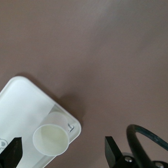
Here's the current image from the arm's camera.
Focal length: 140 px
How far past the fingertips, in the pointing direction, is the tray at (10, 105)? Tell me briefly. The tray at (10, 105) is 19.5 cm ahead.
What side-to-side motion aligns the claw with the tray at (10, 105)? Tell me briefly. It's 14.6 cm left.
